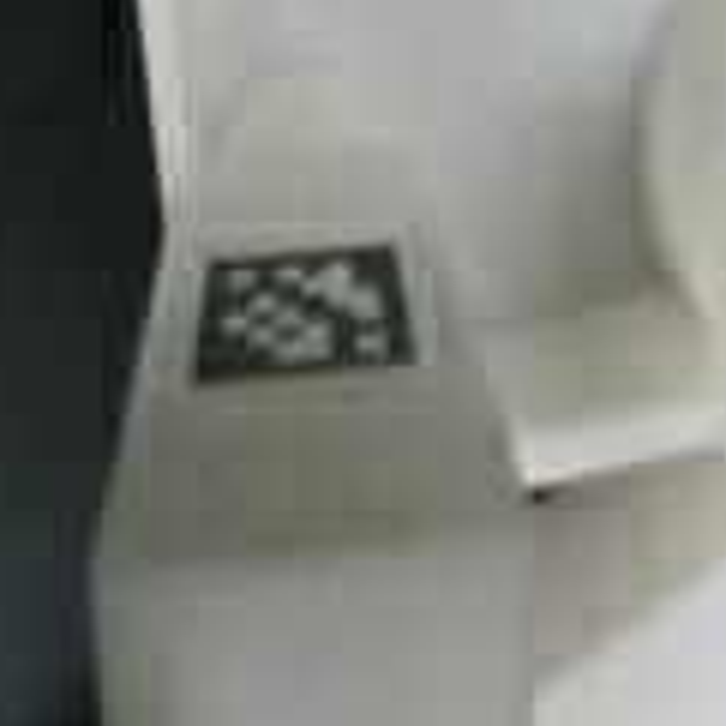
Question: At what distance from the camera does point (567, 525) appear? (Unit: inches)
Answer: 6.0

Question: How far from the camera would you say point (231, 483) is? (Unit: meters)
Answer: 0.065

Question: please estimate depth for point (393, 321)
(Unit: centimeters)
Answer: 8.0

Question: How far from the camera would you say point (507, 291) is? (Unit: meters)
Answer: 0.155

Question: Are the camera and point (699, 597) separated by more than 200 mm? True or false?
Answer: false

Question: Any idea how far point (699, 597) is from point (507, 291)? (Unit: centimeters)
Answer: 3.8

